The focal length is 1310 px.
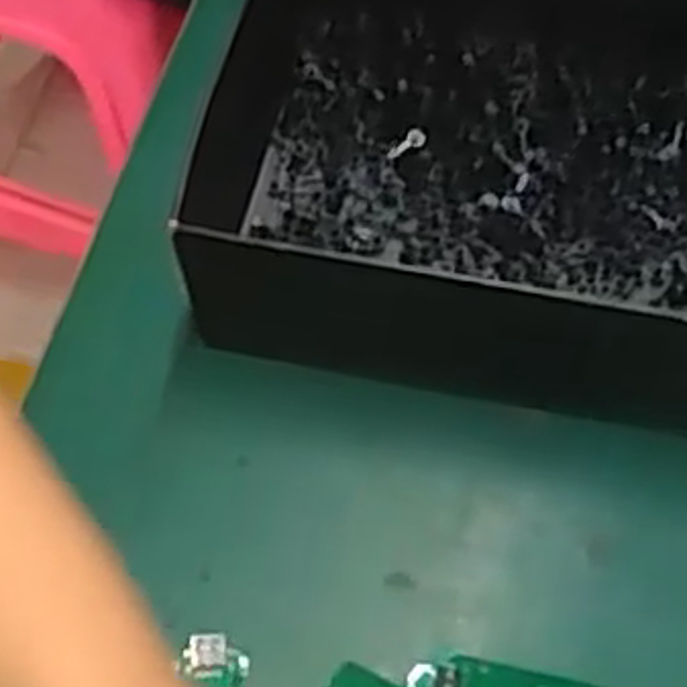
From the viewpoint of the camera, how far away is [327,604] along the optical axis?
494mm

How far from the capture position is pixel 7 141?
153.9 centimetres

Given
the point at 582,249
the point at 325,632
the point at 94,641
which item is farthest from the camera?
the point at 582,249

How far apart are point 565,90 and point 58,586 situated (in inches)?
15.39

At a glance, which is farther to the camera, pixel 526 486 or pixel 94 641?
pixel 526 486

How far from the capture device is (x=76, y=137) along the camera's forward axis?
5.020 ft

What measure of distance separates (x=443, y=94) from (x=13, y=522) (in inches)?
14.71

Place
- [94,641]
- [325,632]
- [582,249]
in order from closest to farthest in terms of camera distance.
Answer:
[94,641], [325,632], [582,249]

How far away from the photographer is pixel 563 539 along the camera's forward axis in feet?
1.64

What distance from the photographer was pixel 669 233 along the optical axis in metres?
0.57

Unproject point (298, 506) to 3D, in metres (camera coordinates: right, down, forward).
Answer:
(-0.017, 0.064, 0.516)

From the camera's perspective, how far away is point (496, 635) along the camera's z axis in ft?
1.60

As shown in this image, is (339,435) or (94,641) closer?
(94,641)

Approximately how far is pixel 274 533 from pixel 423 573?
0.06 meters

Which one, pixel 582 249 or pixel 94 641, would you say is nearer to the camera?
pixel 94 641

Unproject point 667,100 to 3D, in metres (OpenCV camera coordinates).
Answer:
(0.146, -0.110, 0.585)

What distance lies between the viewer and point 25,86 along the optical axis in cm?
150.2

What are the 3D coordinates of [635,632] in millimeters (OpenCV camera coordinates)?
(107, 106, 482)

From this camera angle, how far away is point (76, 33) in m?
1.07

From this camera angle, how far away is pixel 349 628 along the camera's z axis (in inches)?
19.22

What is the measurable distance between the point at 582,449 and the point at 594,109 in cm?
16.3

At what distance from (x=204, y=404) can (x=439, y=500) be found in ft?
0.34

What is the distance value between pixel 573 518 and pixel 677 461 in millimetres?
48
